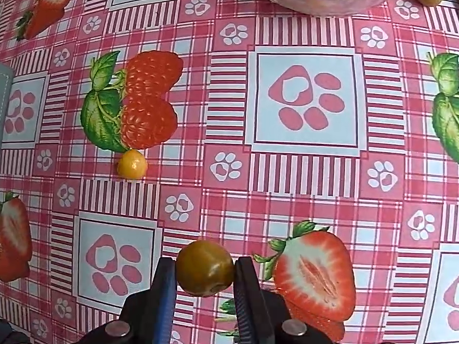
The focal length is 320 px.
If the robot turned its wrist camera as little as possible so that the lone yellow-orange small fruit at (133, 164) just slipped out of view, would it turn left or right?
Answer:
Right.
Which of the lone yellow-orange small fruit at (133, 164) or the small brownish-orange round tomato at (205, 268) would a ball rolled straight from the camera at constant speed hit first, if aimed at each in turn?
Answer:
The small brownish-orange round tomato.
If a lamp at the camera lit two equally pale objects, which would get less light, the lone yellow-orange small fruit at (133, 164) or the small brownish-orange round tomato at (205, 268)?
Answer:
The lone yellow-orange small fruit.
